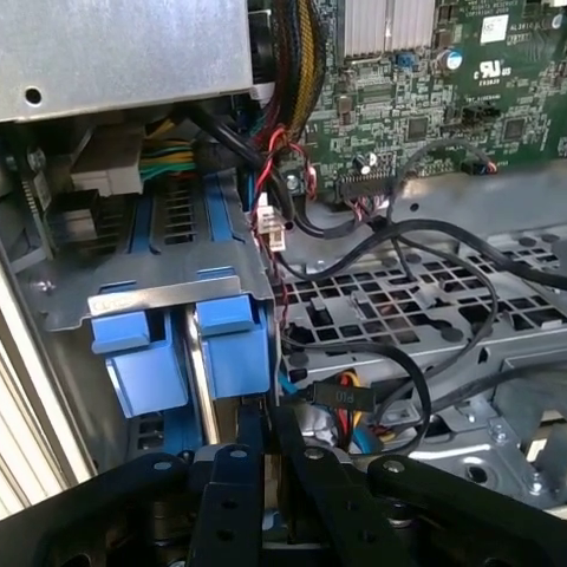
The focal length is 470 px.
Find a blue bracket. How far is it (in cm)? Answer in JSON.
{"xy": [148, 377], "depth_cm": 15.0}
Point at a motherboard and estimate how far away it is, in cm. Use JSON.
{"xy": [507, 76], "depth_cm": 24.9}
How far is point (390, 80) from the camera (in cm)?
24.3
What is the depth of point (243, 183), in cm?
23.0
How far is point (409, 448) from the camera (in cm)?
23.8
